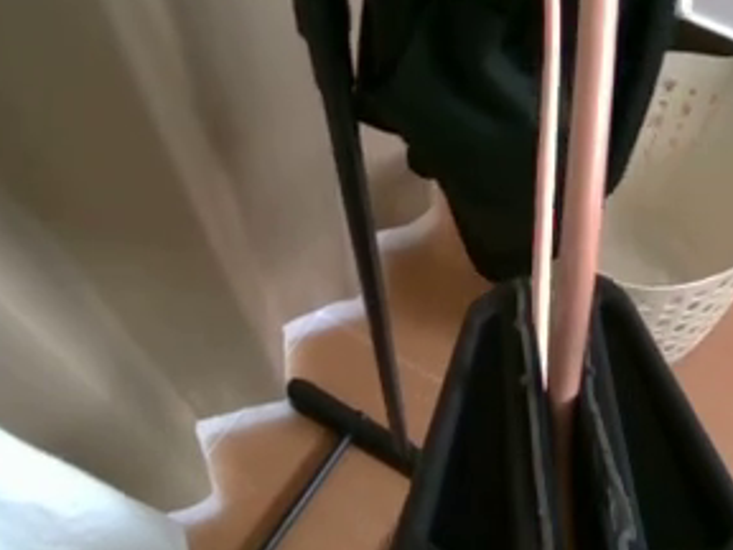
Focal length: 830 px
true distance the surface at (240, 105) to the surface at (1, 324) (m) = 0.315
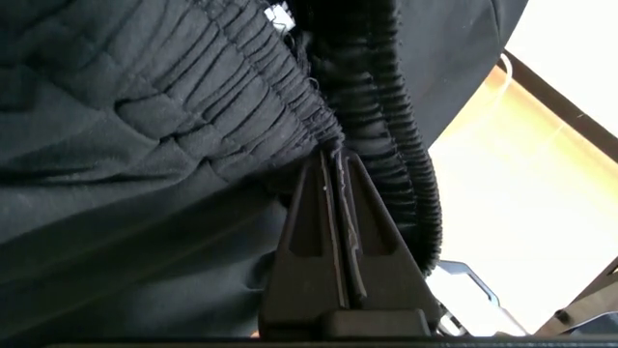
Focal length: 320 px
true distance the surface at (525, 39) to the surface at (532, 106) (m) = 0.299
